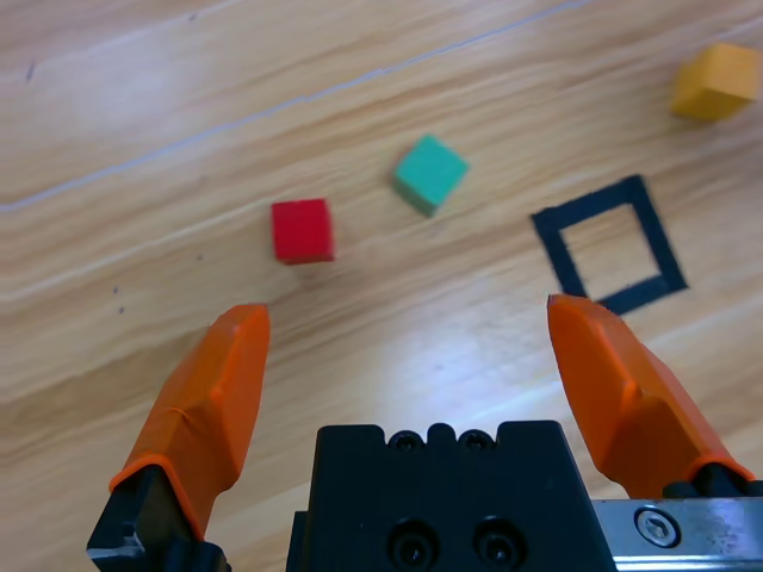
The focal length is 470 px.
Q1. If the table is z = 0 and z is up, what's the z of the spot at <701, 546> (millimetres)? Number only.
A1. 301

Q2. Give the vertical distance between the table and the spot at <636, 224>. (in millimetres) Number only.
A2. 0

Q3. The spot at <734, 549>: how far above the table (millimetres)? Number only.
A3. 302

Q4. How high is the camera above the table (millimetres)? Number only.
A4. 367

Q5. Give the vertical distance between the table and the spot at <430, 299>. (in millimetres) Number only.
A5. 0

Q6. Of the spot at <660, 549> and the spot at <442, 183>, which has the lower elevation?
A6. spot at <442, 183>

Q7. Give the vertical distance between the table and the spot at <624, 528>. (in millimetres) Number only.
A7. 299

